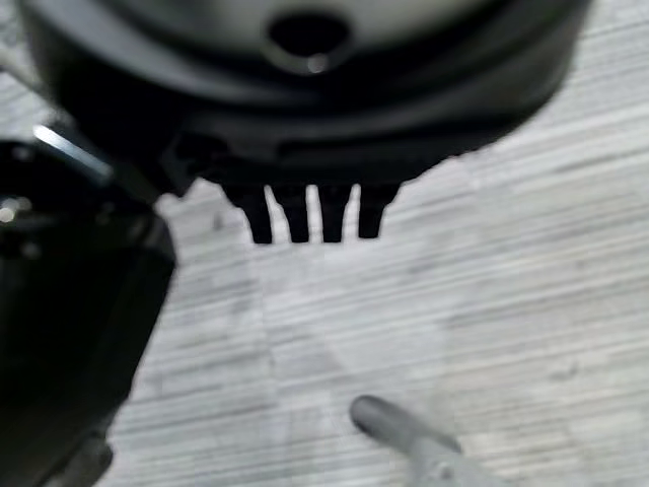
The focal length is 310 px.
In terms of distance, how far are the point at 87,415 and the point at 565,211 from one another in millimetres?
715

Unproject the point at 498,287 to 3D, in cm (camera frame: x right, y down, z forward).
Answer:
(32.5, 6.4, 57.1)

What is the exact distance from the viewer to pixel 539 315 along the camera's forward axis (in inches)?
21.28

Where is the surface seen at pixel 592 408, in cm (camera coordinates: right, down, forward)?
(43.2, 24.9, 48.7)

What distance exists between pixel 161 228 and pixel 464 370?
612 mm

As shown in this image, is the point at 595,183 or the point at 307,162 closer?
the point at 307,162

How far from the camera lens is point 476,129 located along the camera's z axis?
6.0 centimetres

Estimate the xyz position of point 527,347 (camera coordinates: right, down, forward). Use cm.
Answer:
(35.6, 16.4, 53.5)

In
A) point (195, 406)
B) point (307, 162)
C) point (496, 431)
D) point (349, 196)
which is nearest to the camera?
point (307, 162)

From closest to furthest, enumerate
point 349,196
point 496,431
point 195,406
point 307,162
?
point 307,162 < point 349,196 < point 496,431 < point 195,406

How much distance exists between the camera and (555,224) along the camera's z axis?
1.861 feet

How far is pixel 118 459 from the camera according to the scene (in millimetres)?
753

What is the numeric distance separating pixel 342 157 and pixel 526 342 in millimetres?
616

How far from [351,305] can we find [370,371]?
0.445 feet

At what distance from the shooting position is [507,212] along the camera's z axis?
598 mm

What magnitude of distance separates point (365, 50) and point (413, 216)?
64.3 cm

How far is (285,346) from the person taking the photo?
0.681 meters

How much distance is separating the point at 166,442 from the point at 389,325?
595 mm

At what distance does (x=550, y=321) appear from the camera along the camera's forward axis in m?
0.534

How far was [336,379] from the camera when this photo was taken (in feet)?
2.057

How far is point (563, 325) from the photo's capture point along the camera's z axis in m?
0.526

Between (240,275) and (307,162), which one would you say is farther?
(240,275)
